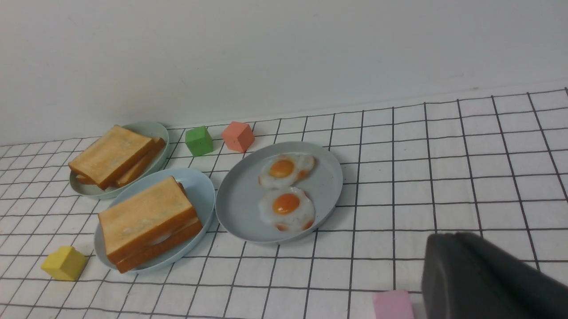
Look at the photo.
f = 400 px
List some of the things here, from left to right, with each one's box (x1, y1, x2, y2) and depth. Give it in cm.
1. yellow block: [41, 246, 87, 281], 55.8 cm
2. sandwich: [68, 125, 154, 190], 69.1 cm
3. gray plate: [69, 122, 169, 199], 77.1 cm
4. sandwich: [76, 137, 166, 188], 68.6 cm
5. light blue plate: [94, 168, 215, 274], 62.7 cm
6. sandwich: [98, 176, 203, 273], 52.6 cm
7. green cube: [185, 126, 213, 157], 67.6 cm
8. gray plate: [216, 142, 343, 244], 59.8 cm
9. red cube: [221, 121, 255, 152], 64.9 cm
10. fried egg: [258, 187, 315, 231], 54.5 cm
11. fried egg: [258, 153, 316, 189], 59.6 cm

